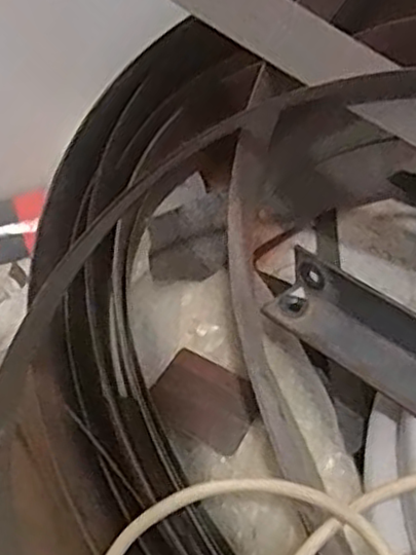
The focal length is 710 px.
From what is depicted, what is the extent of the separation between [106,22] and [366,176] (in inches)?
13.97

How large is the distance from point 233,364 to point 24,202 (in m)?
0.368

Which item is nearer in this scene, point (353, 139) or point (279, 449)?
point (279, 449)

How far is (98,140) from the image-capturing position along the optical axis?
0.617 meters

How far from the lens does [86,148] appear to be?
0.615 metres

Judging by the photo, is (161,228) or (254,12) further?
(161,228)

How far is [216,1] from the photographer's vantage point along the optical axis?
0.572 m

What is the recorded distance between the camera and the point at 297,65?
1.877 ft

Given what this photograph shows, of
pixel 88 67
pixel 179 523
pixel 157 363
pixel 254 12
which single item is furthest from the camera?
pixel 88 67

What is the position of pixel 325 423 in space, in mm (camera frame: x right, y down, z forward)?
(104, 130, 619)

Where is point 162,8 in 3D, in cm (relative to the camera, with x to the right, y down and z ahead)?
(-4.4, -26.9, 74.4)

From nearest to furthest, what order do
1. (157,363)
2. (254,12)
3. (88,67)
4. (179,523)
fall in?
1. (179,523)
2. (254,12)
3. (157,363)
4. (88,67)

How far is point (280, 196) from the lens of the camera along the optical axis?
2.773 feet

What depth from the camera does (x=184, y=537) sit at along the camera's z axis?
477mm

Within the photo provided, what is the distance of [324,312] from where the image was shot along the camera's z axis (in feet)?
2.054

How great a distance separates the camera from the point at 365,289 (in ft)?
1.931

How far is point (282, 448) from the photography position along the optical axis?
0.594 m

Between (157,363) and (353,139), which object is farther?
(353,139)

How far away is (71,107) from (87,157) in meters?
0.197

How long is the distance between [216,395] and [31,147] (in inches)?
15.07

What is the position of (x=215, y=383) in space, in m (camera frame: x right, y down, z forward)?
(0.007, 0.094, 0.626)

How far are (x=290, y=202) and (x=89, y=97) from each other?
0.264m

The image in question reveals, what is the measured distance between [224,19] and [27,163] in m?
0.354
